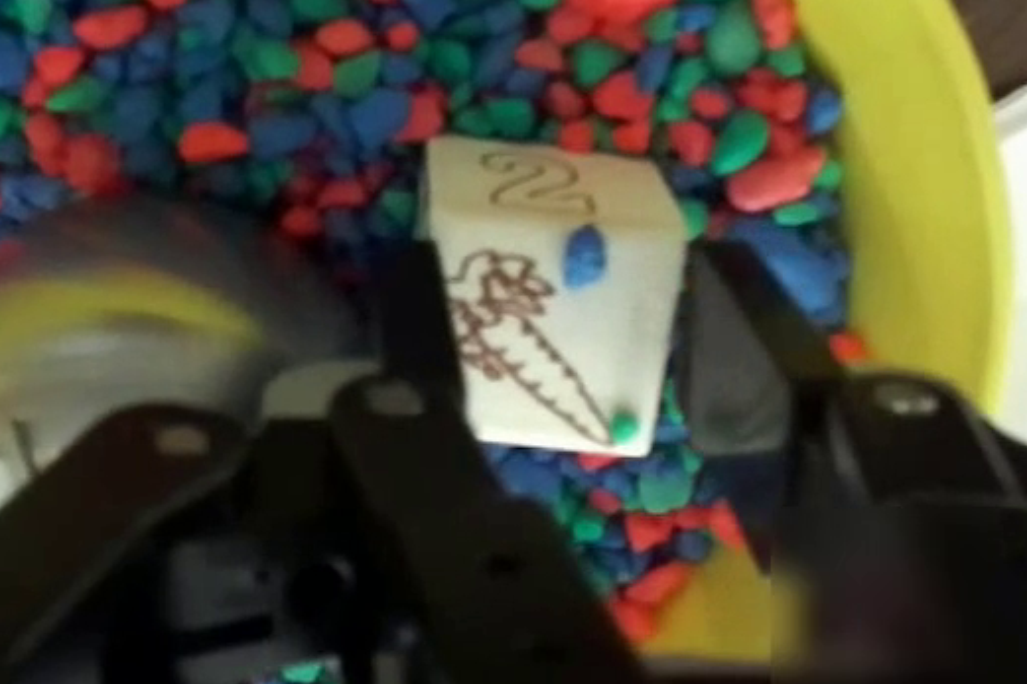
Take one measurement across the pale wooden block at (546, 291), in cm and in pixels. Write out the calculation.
True span ≈ 3.7 cm
Endpoints: (530, 446), (562, 150)
Apparent span = √((562 − 530)² + (446 − 150)²) = 298 px
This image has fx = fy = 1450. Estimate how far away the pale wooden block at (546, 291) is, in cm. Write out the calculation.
Distance from the camera = focal length × true span / apparent span = 1450 × 3.7 / 298 = 18.0 cm
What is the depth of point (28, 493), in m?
0.11
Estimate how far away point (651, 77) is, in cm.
18.1
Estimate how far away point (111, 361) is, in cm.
17.9
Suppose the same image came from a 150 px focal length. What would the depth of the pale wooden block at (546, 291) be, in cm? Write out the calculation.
Distance from the camera = focal length × true span / apparent span = 150 × 3.7 / 298 = 1.9 cm
